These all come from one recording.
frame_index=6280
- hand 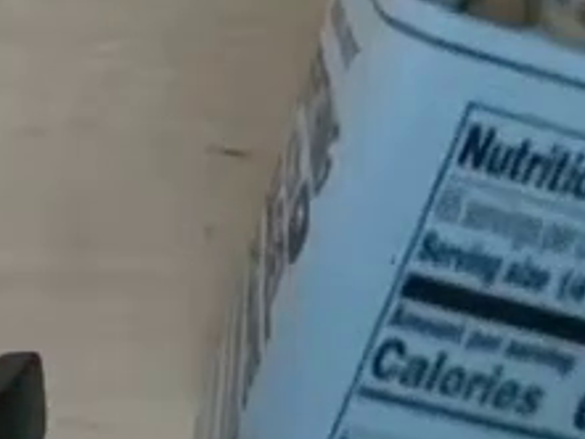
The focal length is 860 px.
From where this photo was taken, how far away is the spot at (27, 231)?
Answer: Roughly 116 mm.
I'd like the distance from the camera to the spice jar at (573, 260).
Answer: Roughly 71 mm.
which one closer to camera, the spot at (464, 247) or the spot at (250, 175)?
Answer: The spot at (464, 247).
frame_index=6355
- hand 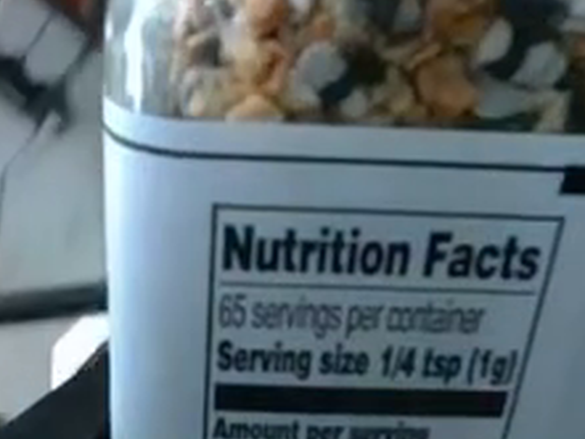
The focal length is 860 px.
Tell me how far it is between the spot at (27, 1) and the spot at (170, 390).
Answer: Roughly 2696 mm.
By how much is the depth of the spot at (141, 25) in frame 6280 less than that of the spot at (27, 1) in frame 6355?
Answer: 2445 mm.
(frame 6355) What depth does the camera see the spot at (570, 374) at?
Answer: Roughly 63 mm.
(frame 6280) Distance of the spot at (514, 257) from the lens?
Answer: Roughly 71 mm.
